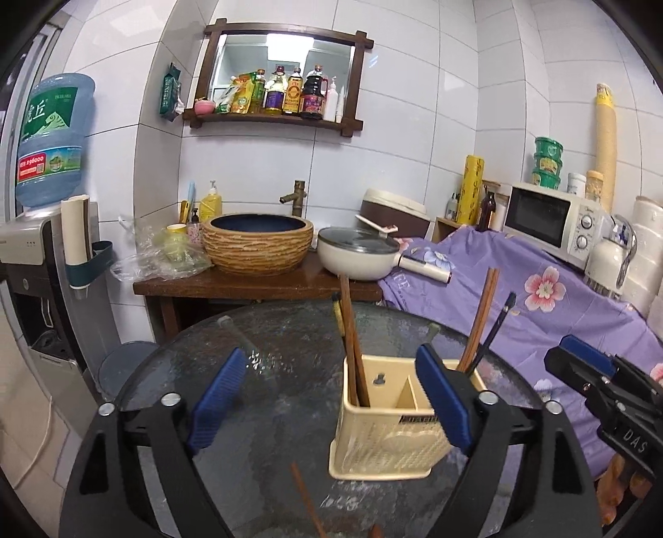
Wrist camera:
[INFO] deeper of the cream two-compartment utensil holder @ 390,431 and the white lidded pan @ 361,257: the white lidded pan
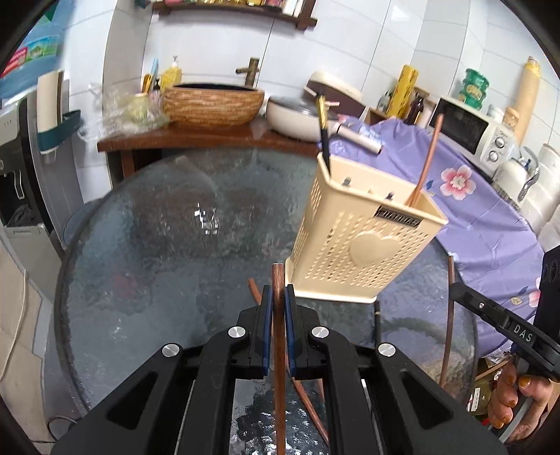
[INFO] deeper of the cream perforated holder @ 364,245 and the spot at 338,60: the spot at 338,60
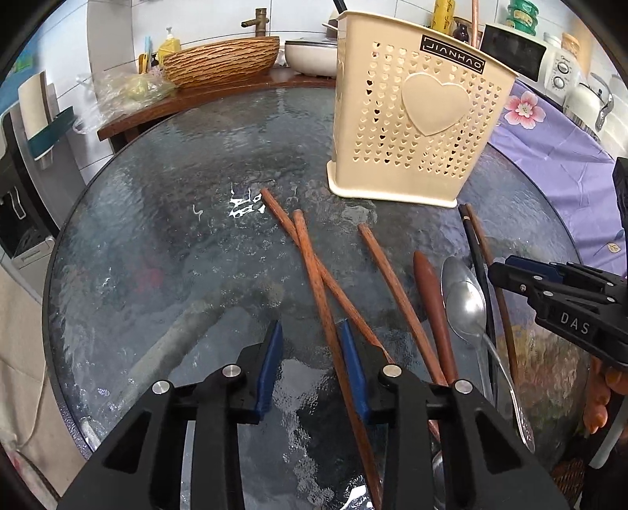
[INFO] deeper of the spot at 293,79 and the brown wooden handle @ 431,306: the spot at 293,79
